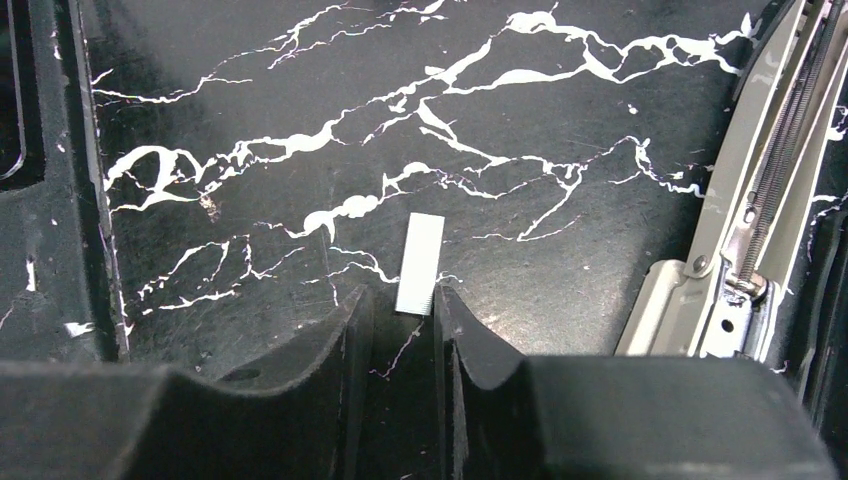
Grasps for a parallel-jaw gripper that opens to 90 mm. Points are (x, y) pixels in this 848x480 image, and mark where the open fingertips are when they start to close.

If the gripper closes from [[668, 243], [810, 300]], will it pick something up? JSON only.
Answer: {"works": true}

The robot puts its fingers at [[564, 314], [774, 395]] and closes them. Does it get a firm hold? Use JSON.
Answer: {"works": false, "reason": "slips"}

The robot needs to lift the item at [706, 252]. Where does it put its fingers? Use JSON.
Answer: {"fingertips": [[650, 226], [835, 314]]}

